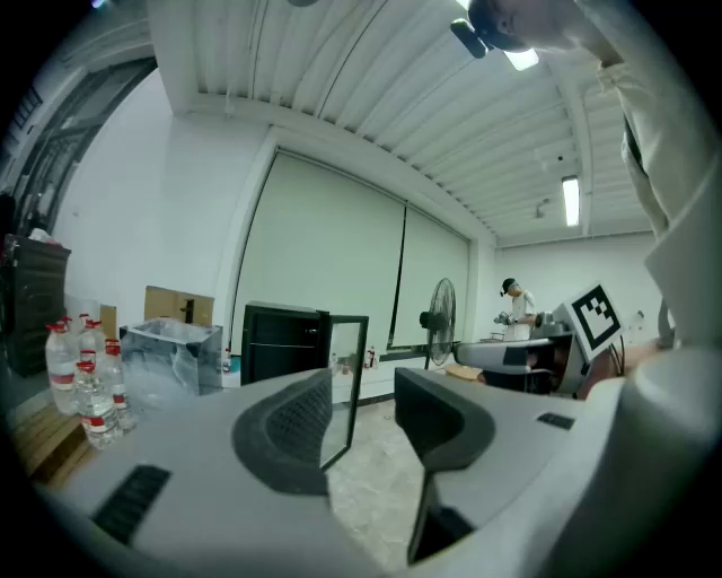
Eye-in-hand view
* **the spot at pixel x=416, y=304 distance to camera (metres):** 2.3
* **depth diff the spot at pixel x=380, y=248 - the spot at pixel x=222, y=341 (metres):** 1.0
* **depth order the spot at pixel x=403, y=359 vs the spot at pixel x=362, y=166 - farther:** spot at pixel x=403, y=359
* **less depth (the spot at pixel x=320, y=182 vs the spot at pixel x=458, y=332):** spot at pixel x=320, y=182
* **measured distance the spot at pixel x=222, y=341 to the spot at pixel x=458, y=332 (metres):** 3.4
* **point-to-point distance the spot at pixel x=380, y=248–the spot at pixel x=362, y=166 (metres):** 1.0
